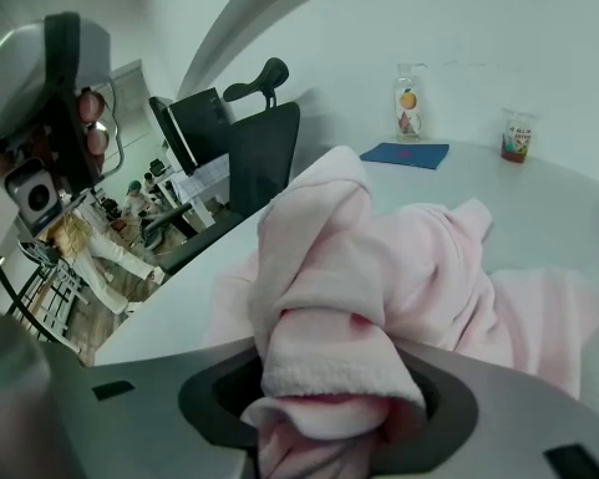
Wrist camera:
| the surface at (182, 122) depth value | 109.2 centimeters. |
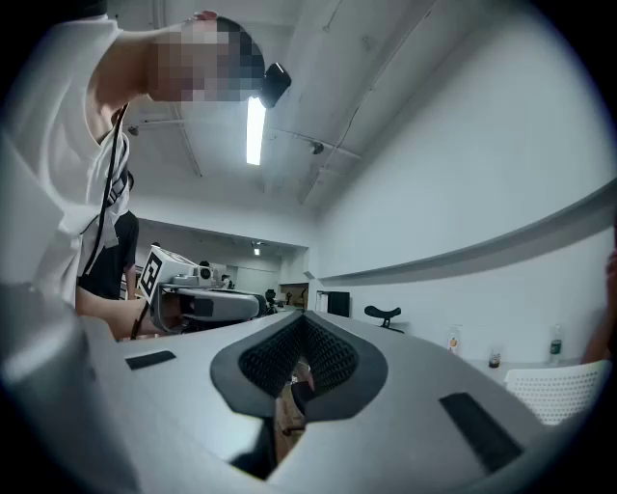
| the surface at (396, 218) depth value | 122.8 centimeters. |
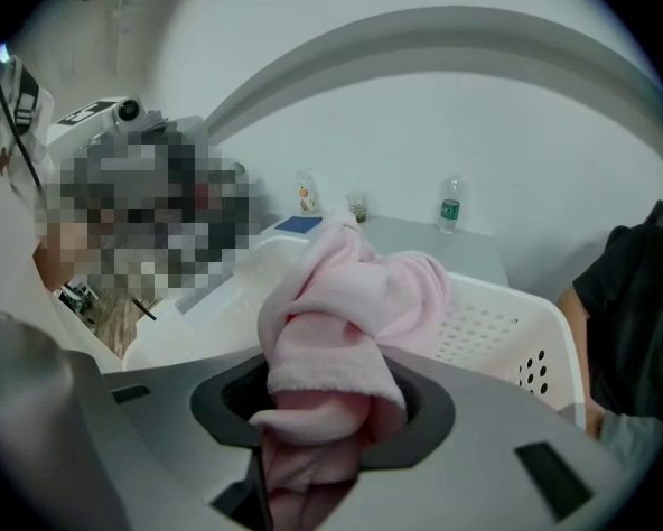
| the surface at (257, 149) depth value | 88.6 centimeters. |
